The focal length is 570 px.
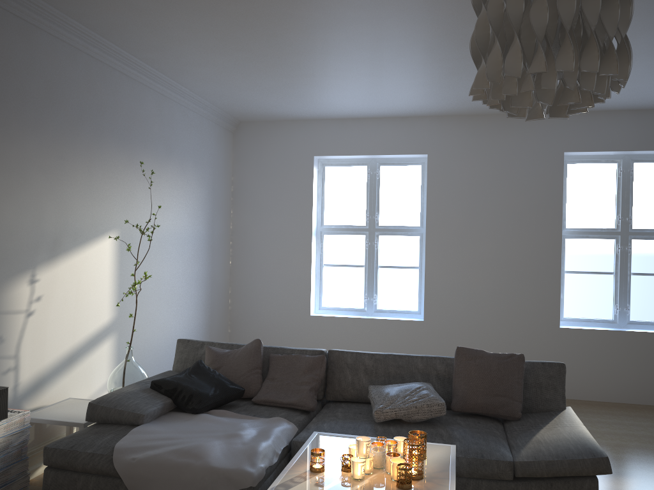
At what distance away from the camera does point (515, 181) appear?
5610mm

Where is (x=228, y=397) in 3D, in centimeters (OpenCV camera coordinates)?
(-58, 85, 335)

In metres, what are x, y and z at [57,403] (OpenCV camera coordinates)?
(-1.65, 0.92, 3.48)

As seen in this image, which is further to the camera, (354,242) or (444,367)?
(354,242)

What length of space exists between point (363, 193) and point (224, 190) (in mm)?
1502

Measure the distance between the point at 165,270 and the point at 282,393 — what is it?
76.1 inches

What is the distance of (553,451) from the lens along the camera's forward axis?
2.69 meters

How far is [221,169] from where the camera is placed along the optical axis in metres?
5.99

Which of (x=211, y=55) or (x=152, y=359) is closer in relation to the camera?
(x=211, y=55)

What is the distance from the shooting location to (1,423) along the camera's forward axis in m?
2.82

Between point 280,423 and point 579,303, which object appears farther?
point 579,303

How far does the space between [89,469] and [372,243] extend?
401 centimetres

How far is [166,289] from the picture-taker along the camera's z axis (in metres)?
4.91

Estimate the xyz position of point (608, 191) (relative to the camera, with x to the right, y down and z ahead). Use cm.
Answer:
(281, -62, 565)

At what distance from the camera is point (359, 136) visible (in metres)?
5.96

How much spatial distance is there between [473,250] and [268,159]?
7.84ft

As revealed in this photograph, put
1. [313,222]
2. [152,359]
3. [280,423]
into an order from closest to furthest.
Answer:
[280,423] → [152,359] → [313,222]

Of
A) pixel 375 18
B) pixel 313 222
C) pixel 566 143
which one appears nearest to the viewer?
pixel 375 18

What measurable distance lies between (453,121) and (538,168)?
0.95 m

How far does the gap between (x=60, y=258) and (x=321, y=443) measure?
6.95 ft

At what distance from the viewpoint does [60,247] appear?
3594mm

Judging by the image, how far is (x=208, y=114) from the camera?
557 cm

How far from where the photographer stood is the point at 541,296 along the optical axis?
556cm
